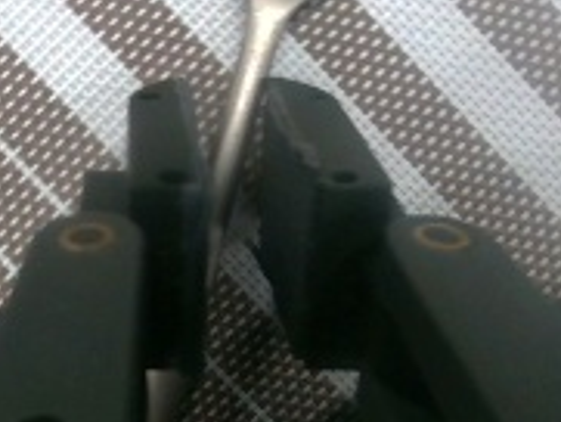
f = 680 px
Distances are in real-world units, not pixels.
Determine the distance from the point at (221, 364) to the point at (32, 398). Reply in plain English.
The segment joining the point at (221, 364) and the point at (32, 398) has a length of 6.0cm.
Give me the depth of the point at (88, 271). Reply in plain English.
The point at (88, 271) is at a depth of 7.0cm.
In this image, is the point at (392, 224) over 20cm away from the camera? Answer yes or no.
No
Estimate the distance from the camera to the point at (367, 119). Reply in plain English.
From the lens, the point at (367, 119) is about 11.3cm away.
